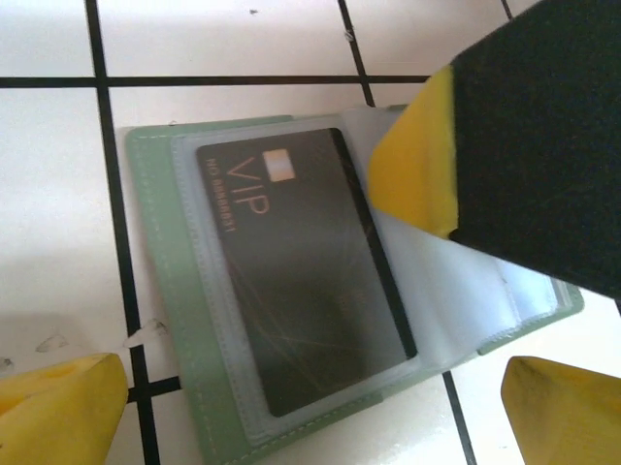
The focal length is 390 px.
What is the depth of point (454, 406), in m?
0.136
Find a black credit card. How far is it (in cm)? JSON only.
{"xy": [320, 304], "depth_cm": 12.7}
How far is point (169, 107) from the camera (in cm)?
13.2
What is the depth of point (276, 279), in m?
0.125
